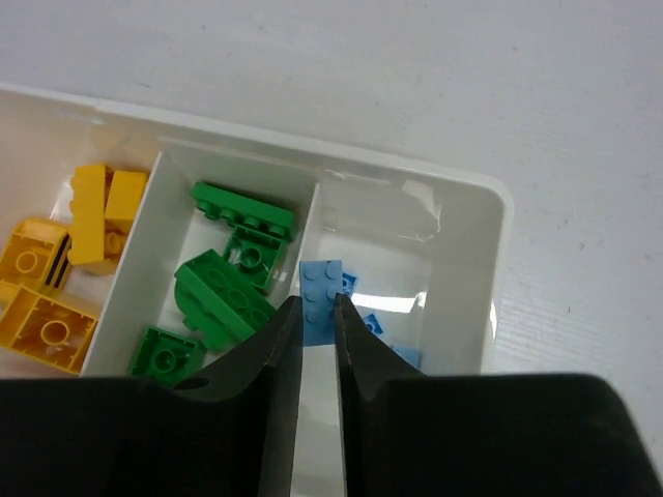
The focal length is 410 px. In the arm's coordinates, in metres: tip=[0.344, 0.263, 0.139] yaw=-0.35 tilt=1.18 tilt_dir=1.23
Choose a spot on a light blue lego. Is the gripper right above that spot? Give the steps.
Light blue lego: at (321, 276)
Going straight down, the gripper lands at: (319, 304)
Offset right in the picture ≈ 0.001 m
Offset up in the picture ≈ 0.010 m
Picture right, in the arm's axes = (cos(yaw), sin(yaw)) = (cos(-0.35), sin(-0.35)) = (0.939, -0.343)
Picture up, in the arm's axes = (-sin(yaw), cos(yaw)) = (0.343, 0.939)
Move = offset right · picture right + offset up · picture up = 0.001 · (0.939, -0.343) + 0.010 · (0.343, 0.939) = (0.004, 0.009) m
Goal = tip + move = (0.344, 0.263) + (0.004, 0.009) = (0.348, 0.272) m
Length of the move = √(0.004² + 0.009²) = 0.010 m
Lined up (within 0.02 m)? 0.010 < 0.02, so yes
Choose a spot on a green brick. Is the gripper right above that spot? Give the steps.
Green brick: at (220, 302)
Going straight down, the gripper lands at: (319, 304)
Offset right in the picture ≈ -0.053 m
Offset up in the picture ≈ 0.011 m
Picture right, in the arm's axes = (cos(yaw), sin(yaw)) = (cos(-0.35), sin(-0.35)) = (0.939, -0.343)
Picture up, in the arm's axes = (-sin(yaw), cos(yaw)) = (0.343, 0.939)
Move = offset right · picture right + offset up · picture up = -0.053 · (0.939, -0.343) + 0.011 · (0.343, 0.939) = (-0.046, 0.029) m
Goal = tip + move = (0.344, 0.263) + (-0.046, 0.029) = (0.298, 0.292) m
Length of the move = √((-0.046)² + 0.029²) = 0.054 m
Lined up (within 0.02 m)? 0.054 ≥ 0.02, so no
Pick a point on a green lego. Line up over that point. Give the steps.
Green lego: at (242, 211)
Going straight down, the gripper lands at: (319, 304)
Offset right in the picture ≈ -0.048 m
Offset up in the picture ≈ 0.068 m
Picture right, in the arm's axes = (cos(yaw), sin(yaw)) = (cos(-0.35), sin(-0.35)) = (0.939, -0.343)
Picture up, in the arm's axes = (-sin(yaw), cos(yaw)) = (0.343, 0.939)
Move = offset right · picture right + offset up · picture up = -0.048 · (0.939, -0.343) + 0.068 · (0.343, 0.939) = (-0.022, 0.080) m
Goal = tip + move = (0.344, 0.263) + (-0.022, 0.080) = (0.322, 0.343) m
Length of the move = √((-0.022)² + 0.080²) = 0.083 m
Already lined up (within 0.02 m)? 0.083 ≥ 0.02, so no
